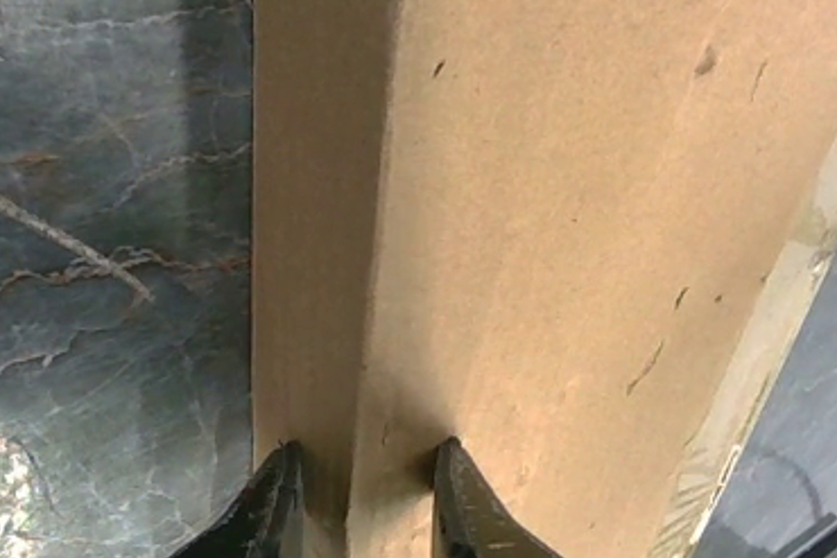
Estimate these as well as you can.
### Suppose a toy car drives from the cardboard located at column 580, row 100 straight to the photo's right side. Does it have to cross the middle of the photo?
no

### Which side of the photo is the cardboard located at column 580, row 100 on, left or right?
right

